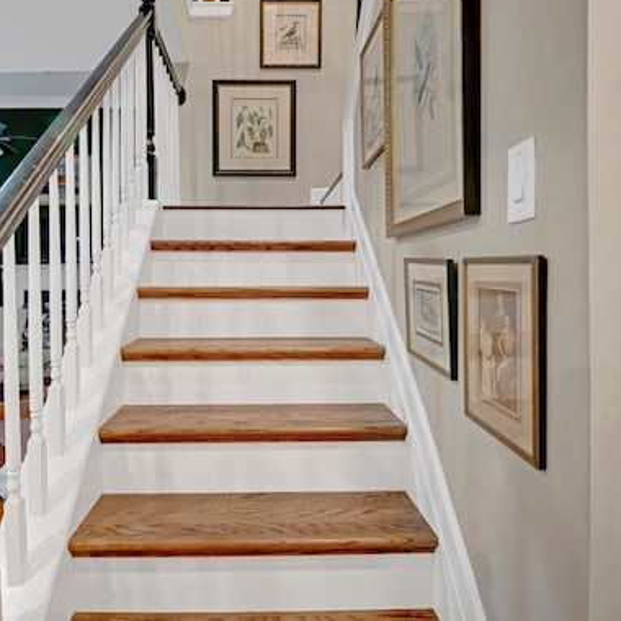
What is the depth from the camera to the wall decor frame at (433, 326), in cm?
147.1
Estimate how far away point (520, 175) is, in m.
0.991
